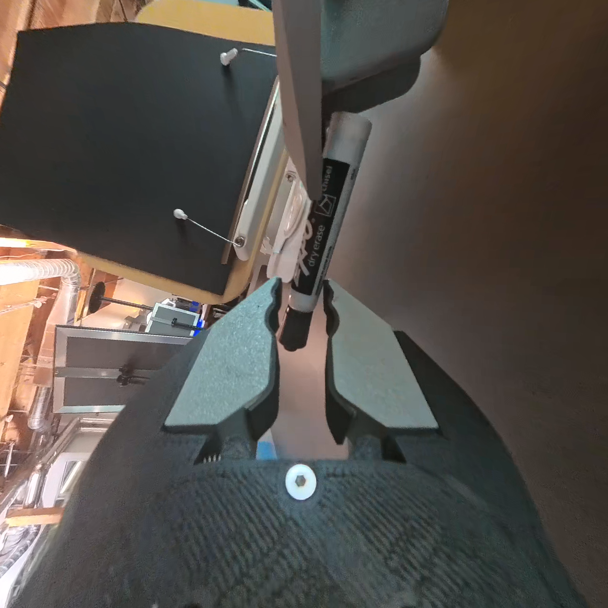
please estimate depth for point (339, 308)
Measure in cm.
10.6 centimeters from the camera.
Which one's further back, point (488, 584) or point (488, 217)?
Point (488, 217) is farther.
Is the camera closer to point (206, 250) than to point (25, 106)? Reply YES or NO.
YES
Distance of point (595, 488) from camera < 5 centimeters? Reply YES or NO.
NO
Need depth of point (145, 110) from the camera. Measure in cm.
It's about 30.8 centimeters away.
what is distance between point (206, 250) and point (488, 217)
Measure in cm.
Approximately 26.1 centimeters.
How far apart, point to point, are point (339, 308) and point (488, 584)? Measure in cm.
It comes to 8.0 centimeters.
